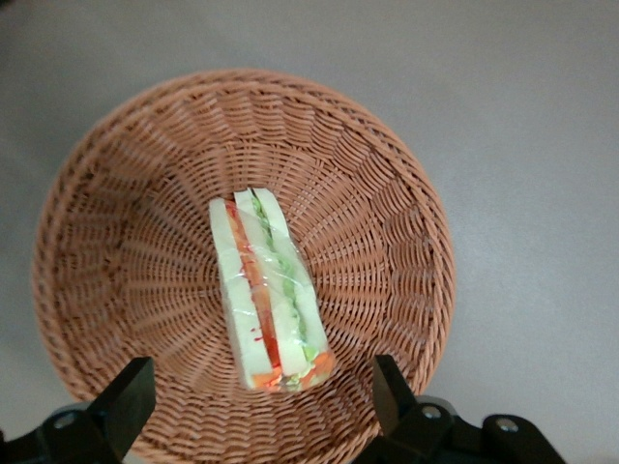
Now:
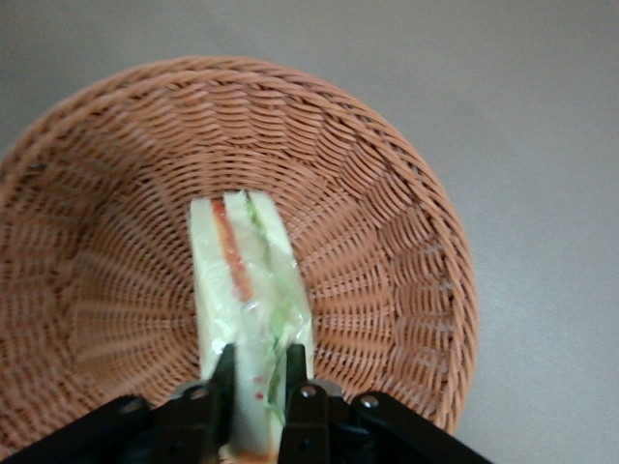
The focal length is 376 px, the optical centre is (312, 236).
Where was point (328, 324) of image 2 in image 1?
[334, 282]
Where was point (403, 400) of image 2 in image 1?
[401, 337]
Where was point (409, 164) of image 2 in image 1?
[390, 146]
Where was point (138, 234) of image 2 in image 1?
[171, 222]
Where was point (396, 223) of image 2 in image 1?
[383, 194]
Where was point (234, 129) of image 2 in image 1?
[241, 127]
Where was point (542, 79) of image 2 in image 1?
[503, 55]
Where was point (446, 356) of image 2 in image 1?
[431, 298]
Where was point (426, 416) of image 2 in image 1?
[418, 346]
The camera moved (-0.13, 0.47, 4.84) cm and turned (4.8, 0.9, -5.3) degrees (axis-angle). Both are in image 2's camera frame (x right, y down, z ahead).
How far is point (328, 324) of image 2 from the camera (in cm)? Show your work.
In image 1: (334, 282)
Lens distortion: small
Without the rotation = (334, 282) rotated by (-4.8, -0.9, 5.3) degrees = (322, 316)
Disparity in y = 316 - 324 = -8 px, too small to triangulate
Depth ≈ 24.4 cm
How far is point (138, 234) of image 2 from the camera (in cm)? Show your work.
In image 1: (171, 222)
Lens distortion: small
Without the rotation = (171, 222) rotated by (-4.8, -0.9, 5.3) degrees = (165, 240)
Disparity in x = 165 - 138 = 27 px
Pixels from centre = 165 - 312 = -147 px
Depth = (focal length * move right - pixels from centre * move ahead) / disparity = (376 * (-0.13) - (-147) * 4.84) / 27 = (-48.88 - (-711.48)) / 27 = 662.6 / 27 = 24.5 cm
